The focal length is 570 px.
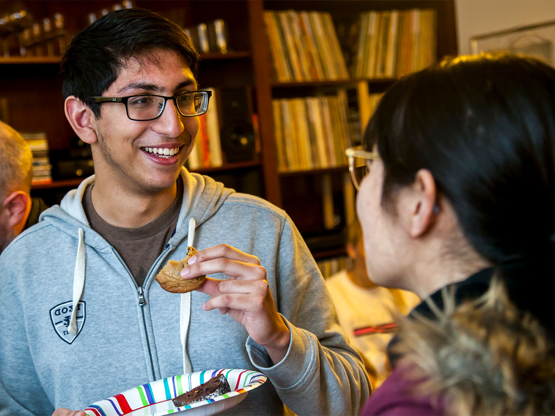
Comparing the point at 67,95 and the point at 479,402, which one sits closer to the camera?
the point at 479,402

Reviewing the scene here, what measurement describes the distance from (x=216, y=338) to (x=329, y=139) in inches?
92.8

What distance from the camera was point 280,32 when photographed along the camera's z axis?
3.30 m

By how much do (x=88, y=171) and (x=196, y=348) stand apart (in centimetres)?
178

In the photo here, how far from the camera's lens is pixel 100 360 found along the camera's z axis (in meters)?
1.28

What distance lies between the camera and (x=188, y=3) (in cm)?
350

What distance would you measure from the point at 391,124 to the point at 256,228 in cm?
67

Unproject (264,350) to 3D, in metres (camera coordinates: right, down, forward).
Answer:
(-0.03, 0.32, 1.29)

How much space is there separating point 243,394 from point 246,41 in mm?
2552

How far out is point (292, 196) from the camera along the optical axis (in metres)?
3.79

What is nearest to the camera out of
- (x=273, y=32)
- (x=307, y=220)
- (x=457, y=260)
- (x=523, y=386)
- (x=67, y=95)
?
(x=523, y=386)

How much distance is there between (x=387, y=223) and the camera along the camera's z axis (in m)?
0.84

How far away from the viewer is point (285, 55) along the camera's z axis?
10.9 ft

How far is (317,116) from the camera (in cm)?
345

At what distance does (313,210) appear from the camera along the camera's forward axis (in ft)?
12.7

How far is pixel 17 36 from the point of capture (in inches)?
112

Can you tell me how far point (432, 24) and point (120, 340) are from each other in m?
3.16

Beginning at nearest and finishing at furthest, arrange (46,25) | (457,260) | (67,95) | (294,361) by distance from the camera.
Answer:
1. (457,260)
2. (294,361)
3. (67,95)
4. (46,25)

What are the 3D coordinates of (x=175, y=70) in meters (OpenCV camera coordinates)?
(-0.25, -0.33, 1.35)

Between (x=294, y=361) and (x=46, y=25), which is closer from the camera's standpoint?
(x=294, y=361)

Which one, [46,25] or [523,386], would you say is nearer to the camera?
[523,386]

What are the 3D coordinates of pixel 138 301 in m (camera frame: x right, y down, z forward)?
(-0.32, 0.22, 1.30)

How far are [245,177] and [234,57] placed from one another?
0.68 m
